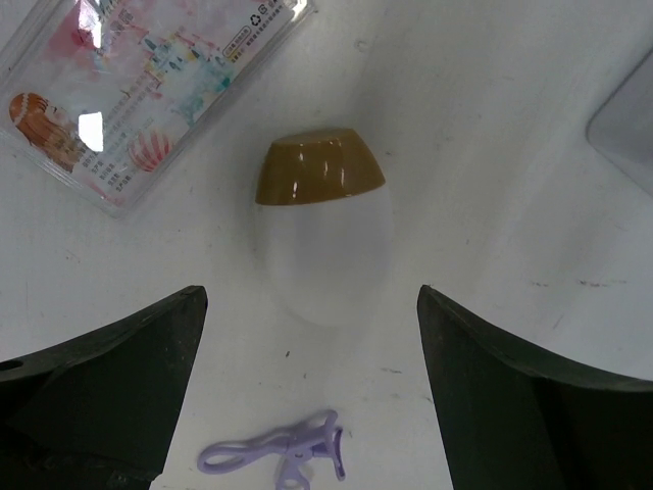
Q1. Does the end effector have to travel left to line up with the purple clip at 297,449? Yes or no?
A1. Yes.

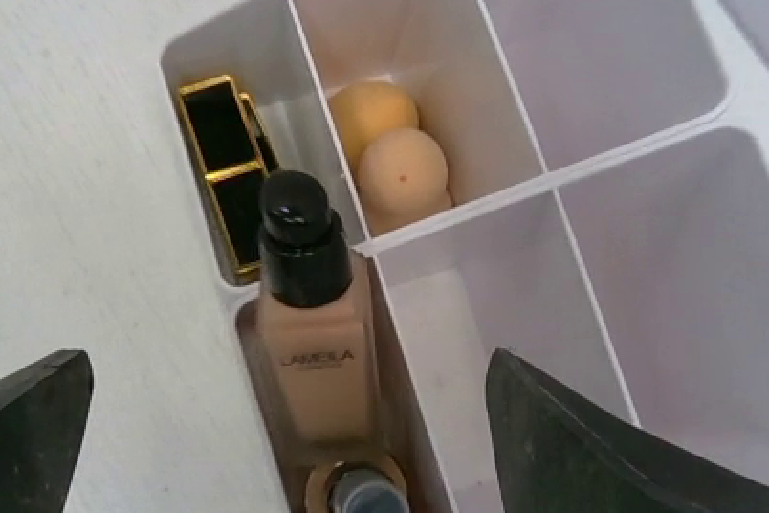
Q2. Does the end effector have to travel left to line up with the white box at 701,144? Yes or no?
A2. No.

